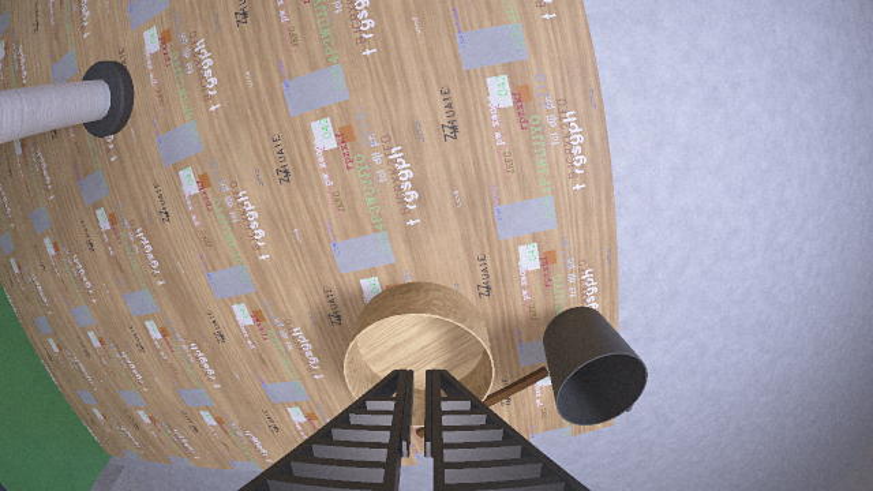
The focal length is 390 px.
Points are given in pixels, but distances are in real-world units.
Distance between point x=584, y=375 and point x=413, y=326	208mm
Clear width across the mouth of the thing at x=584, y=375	94mm
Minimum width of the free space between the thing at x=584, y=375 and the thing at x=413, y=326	59mm
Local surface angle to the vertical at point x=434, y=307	0°
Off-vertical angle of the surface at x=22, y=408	0°
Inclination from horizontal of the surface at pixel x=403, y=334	0°
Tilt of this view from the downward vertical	22°
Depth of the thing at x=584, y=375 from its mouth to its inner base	94mm
